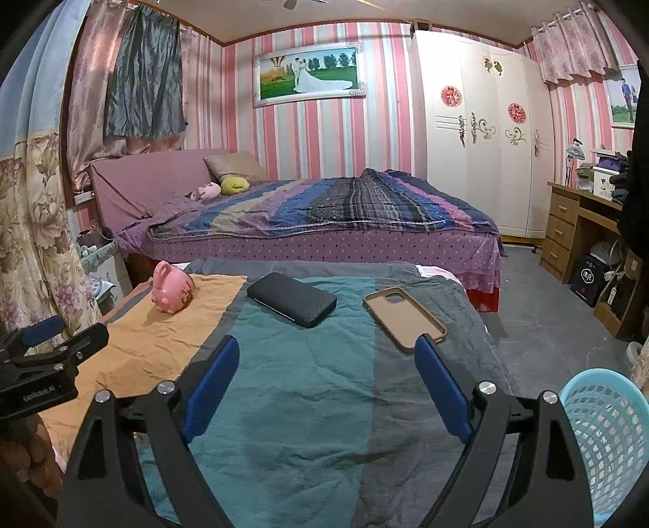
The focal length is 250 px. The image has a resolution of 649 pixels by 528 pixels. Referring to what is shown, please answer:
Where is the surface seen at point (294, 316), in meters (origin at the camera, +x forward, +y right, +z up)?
(0.378, -0.048, -0.076)

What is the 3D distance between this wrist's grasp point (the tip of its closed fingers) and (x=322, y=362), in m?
0.189

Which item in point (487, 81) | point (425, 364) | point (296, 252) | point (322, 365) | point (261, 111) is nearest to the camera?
point (425, 364)

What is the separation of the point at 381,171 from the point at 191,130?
7.069 feet

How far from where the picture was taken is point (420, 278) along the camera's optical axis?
1.493 feet

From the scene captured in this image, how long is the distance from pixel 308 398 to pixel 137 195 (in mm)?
1925

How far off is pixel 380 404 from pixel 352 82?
3.008m

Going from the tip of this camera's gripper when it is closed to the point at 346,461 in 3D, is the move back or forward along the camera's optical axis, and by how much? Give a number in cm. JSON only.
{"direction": "forward", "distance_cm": 4.1}

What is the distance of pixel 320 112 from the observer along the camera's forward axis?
246.6 cm

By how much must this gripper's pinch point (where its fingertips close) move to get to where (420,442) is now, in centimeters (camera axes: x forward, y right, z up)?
(4.9, 8.7, -12.7)

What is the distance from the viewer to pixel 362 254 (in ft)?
3.163

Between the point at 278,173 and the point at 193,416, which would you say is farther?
the point at 278,173

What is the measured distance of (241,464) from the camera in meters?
0.166

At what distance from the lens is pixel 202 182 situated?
2.211 metres

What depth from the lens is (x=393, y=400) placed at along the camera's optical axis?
0.774 ft

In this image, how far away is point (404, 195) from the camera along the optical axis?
1.295 m

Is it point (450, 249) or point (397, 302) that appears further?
point (450, 249)

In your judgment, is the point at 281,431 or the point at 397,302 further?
the point at 397,302

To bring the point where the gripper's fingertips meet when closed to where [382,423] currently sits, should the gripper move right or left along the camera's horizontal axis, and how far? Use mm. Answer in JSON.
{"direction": "right", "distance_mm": 55}

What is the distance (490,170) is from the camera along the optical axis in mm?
1866

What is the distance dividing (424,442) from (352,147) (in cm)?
285.4

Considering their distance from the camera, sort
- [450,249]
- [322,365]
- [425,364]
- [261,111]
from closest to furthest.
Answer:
[425,364] → [322,365] → [450,249] → [261,111]

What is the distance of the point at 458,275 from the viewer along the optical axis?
0.916 meters

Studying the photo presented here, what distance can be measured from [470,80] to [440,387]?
2674 mm

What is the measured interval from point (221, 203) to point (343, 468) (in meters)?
1.535

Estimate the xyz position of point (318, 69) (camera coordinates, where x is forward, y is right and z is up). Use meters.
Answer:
(2.228, -0.079, 2.269)

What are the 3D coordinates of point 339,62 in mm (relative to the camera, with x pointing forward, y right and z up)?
(2156, 163, 2337)
